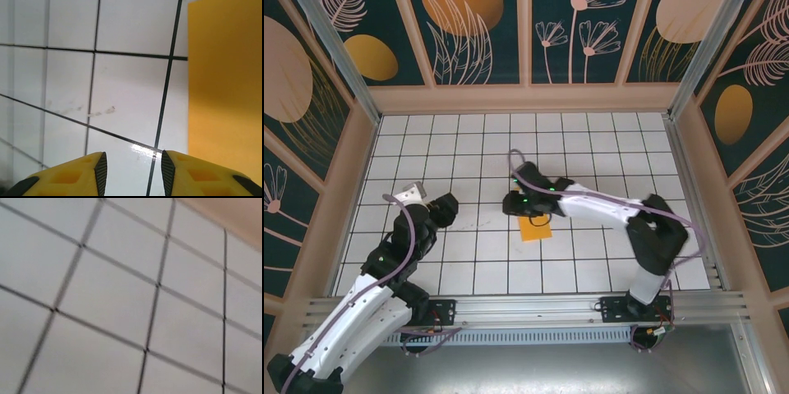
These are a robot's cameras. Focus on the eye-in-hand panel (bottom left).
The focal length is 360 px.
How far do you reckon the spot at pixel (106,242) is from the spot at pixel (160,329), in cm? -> 12.6 cm.
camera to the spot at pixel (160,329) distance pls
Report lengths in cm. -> 39.6 cm.
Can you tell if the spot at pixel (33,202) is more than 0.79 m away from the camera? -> No.
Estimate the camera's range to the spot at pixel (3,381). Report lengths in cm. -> 28.6 cm.
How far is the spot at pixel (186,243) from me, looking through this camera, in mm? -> 518 mm.
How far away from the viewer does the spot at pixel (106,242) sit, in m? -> 0.443 m.
